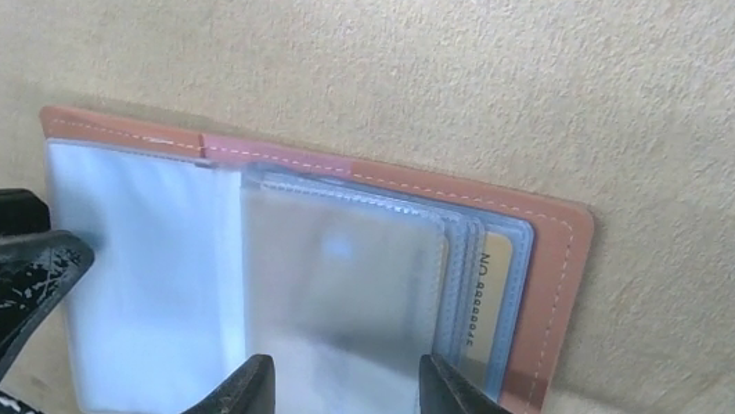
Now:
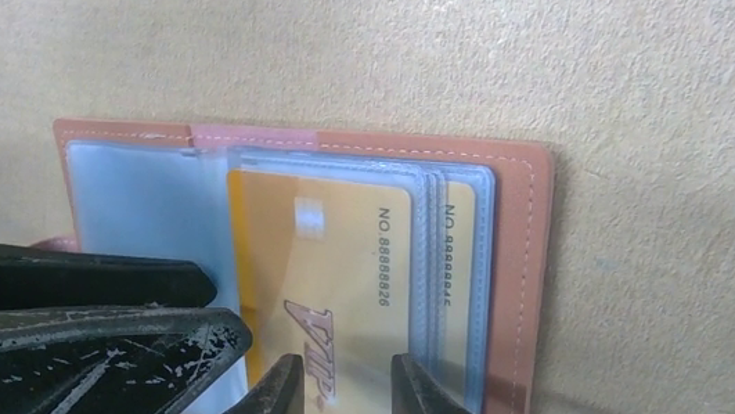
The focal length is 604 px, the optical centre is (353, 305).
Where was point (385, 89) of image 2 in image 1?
[339, 112]
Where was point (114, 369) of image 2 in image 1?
moved
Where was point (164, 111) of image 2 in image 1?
[114, 101]
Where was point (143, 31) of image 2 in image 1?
[94, 18]
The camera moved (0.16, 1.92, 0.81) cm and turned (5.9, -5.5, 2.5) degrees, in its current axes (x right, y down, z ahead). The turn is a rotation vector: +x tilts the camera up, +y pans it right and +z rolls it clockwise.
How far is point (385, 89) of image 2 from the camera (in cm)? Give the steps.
In image 1: (339, 112)
Lens distortion: small
With the camera's turn undone = (339, 112) rotated by (-5.9, 5.5, -2.5) degrees = (390, 178)
Parallax in y = 178 - 89 = 89 px
Pixels from centre = 178 - 305 = -127 px
Depth = (focal length × move down - pixels from centre × move ahead) / parallax = (604 × 1.92 - (-127) × 0.81) / 89 = (1159.68 - (-102.87)) / 89 = 1262.55 / 89 = 14.2 cm
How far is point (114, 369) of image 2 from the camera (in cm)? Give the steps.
In image 1: it moved, so can't triangulate
Depth ≈ 13.9 cm
